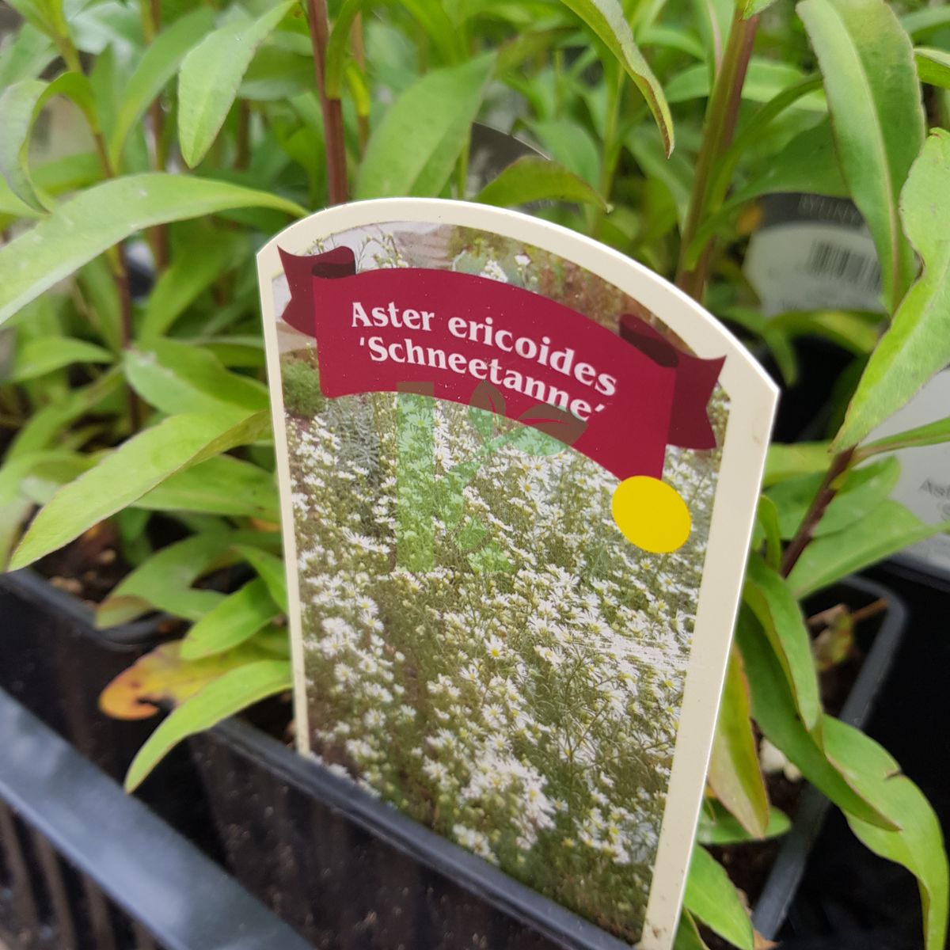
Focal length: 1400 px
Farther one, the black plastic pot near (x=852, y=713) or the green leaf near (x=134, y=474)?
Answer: the black plastic pot
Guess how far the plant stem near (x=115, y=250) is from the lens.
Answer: 0.25 m
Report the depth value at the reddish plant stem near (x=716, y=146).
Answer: 0.21 m
